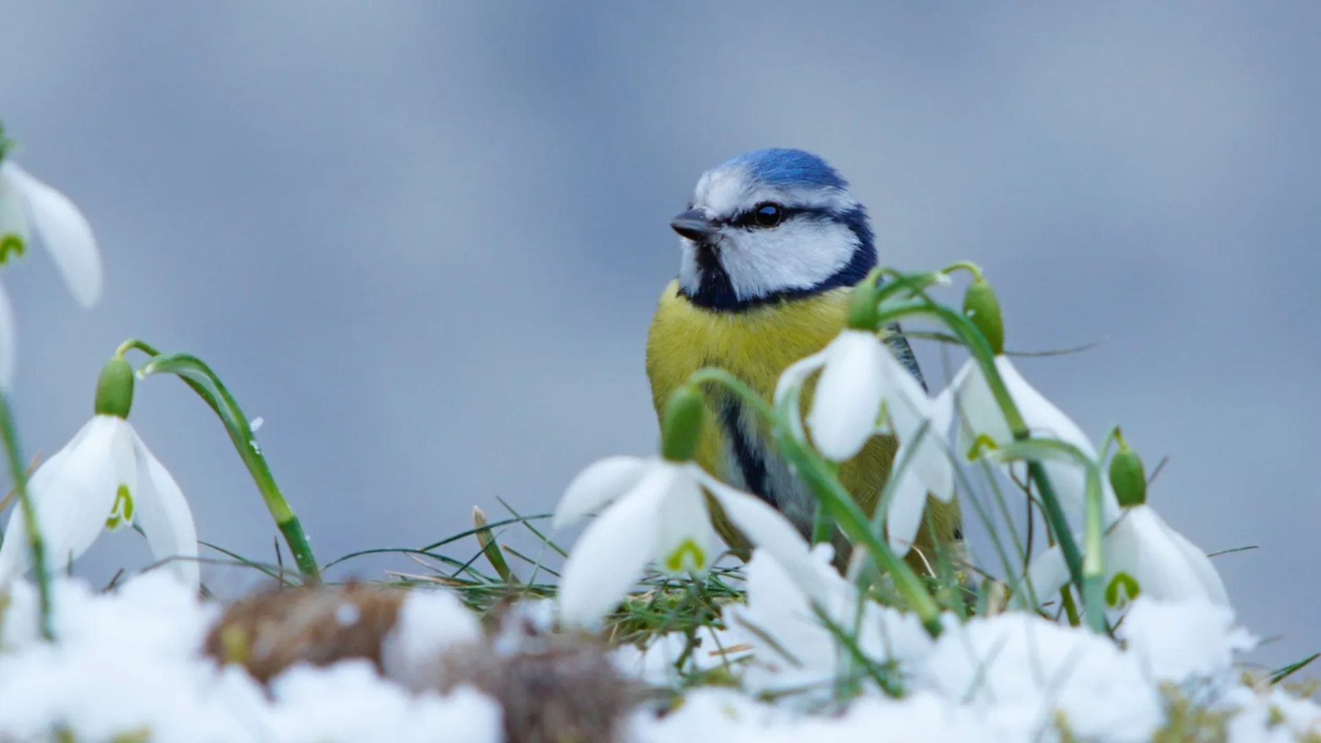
Need depth of point (763, 356) from the camera. (Unit: m) Return JSON.
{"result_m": 0.306}

Need depth of the blue tit bird at (773, 320) from the camera. (Unit: m) Return JSON.
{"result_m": 0.310}

Need depth of point (92, 489) from the camera. (Unit: m) Return JSON.
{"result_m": 0.208}

Need depth of point (132, 479) from the camera. (Unit: m) Return JSON.
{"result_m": 0.212}

Need depth of point (186, 632) from the camera. (Unit: m) Return JSON.
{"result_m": 0.181}

what's the real distance point (132, 479) to the blue tit bird at (773, 320)
(Unit: m) Return JSON.
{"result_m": 0.119}

Point (92, 489) and point (763, 356): distance (m)? Return JSON.
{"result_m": 0.119}

